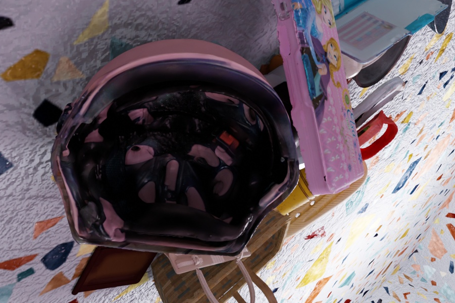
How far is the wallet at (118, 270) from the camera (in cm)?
70.0
